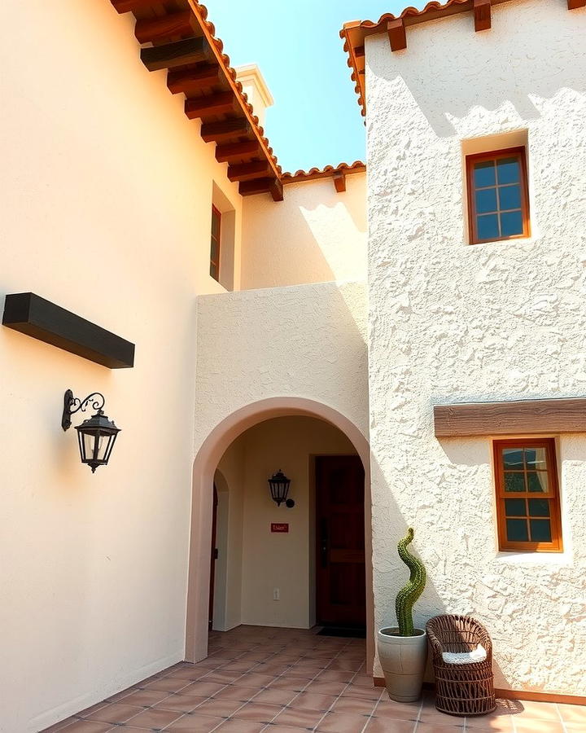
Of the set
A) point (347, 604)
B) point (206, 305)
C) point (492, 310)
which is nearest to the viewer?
point (492, 310)

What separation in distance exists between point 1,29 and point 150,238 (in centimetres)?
237

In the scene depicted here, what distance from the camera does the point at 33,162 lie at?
4.88m

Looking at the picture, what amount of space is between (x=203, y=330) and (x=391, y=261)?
246 cm

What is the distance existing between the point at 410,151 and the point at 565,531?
3.93m

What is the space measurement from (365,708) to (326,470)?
4358 mm

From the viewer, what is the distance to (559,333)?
5.61 metres

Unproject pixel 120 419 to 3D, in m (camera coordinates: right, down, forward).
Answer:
(-1.61, 0.50, 5.83)

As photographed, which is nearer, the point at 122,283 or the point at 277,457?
the point at 122,283

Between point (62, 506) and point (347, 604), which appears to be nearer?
point (62, 506)

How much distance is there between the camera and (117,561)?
5.65 metres

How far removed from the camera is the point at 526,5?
6.30 m

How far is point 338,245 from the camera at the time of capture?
9.08 meters

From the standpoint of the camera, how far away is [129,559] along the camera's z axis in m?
5.84

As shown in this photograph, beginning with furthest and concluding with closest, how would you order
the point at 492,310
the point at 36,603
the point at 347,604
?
the point at 347,604 → the point at 492,310 → the point at 36,603

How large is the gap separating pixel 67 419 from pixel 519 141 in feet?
16.4

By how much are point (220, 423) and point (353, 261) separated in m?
3.32

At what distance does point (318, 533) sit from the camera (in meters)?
9.05

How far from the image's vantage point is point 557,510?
5.45m

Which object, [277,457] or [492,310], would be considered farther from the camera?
[277,457]

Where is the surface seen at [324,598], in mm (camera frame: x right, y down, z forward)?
(450, 3325, 8961)

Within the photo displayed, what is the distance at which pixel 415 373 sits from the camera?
593cm

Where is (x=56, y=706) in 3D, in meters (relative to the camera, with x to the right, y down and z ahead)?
(-1.80, 2.58, 4.74)
